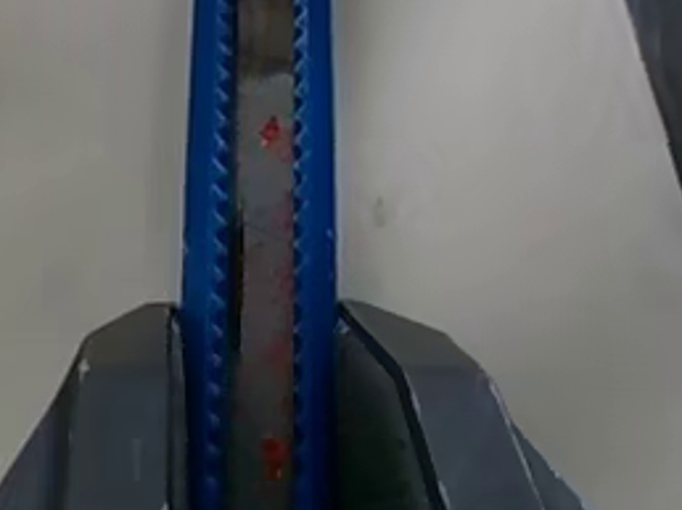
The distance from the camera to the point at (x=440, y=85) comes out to 11.9 cm.
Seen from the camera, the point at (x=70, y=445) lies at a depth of 6.9 cm.
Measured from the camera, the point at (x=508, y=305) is 10.9 cm away.
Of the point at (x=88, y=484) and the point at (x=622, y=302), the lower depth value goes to the point at (x=88, y=484).
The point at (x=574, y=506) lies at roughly 7.0 cm from the camera.
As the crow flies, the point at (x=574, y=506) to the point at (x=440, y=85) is 6.0 cm.
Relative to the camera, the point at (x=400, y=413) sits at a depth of 7.6 cm.
